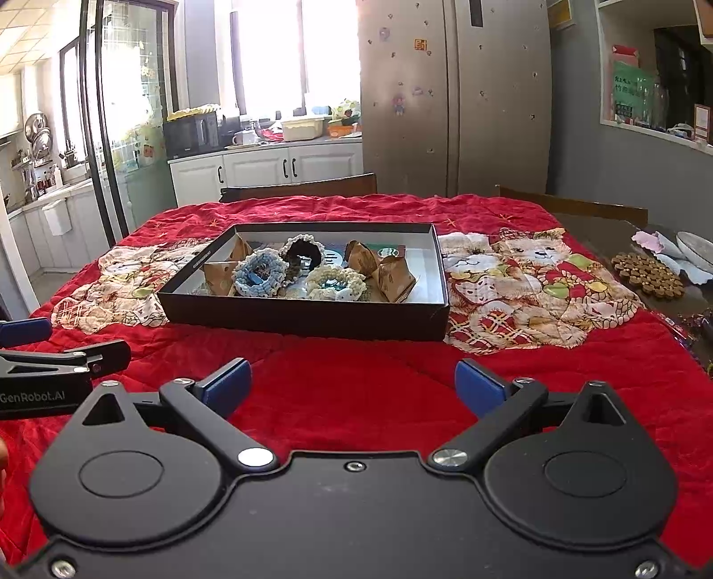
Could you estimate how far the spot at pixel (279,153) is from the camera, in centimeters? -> Roughly 182.5 cm.
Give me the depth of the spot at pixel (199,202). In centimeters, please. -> Roughly 203.5 cm.
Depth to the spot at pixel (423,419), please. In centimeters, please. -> Roughly 22.8 cm.
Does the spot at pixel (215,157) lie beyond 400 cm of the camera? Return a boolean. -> False
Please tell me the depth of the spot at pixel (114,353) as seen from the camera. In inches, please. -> Roughly 6.0 in.
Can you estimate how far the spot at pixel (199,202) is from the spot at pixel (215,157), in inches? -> Roughly 13.5 in.
